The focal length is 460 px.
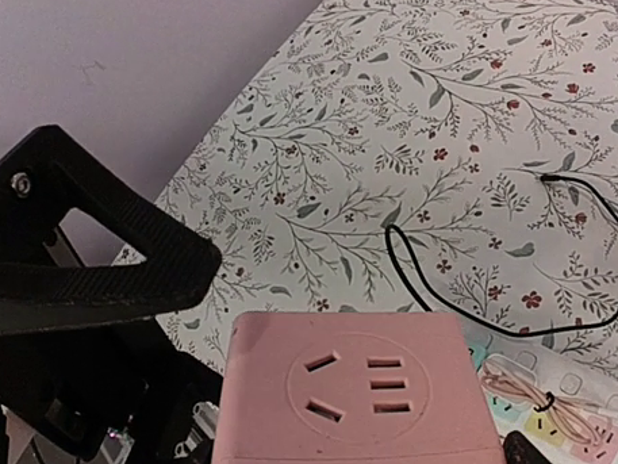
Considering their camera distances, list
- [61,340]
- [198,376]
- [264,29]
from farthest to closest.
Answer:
1. [264,29]
2. [198,376]
3. [61,340]

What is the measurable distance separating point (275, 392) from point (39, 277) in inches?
2.26

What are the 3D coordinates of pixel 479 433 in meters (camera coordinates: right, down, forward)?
(0.034, 0.041, 0.083)

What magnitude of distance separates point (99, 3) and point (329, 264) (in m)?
0.503

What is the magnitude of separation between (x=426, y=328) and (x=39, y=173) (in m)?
0.113

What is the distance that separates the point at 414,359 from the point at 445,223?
37.4 cm

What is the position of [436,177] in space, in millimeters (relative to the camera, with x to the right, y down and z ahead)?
(137, -59, 484)

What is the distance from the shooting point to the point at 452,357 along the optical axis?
0.325ft

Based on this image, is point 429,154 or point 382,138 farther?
point 382,138

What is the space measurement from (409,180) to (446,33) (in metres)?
0.249

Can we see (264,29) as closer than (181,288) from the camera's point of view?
No

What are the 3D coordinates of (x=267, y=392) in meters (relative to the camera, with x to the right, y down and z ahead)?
(-0.009, 0.034, 0.093)

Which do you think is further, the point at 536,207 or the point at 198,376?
the point at 536,207

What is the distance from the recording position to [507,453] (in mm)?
83

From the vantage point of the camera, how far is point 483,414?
8.7 centimetres

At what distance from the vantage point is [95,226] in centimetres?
69.7

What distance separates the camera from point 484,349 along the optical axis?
31.7 cm

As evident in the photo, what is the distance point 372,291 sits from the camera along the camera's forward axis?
1.511 ft

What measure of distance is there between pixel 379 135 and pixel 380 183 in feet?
0.231

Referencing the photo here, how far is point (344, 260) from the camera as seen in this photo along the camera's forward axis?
494 mm

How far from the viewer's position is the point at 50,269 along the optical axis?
0.092m

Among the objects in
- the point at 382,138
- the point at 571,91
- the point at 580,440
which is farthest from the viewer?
the point at 382,138

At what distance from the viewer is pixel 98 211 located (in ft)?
0.354
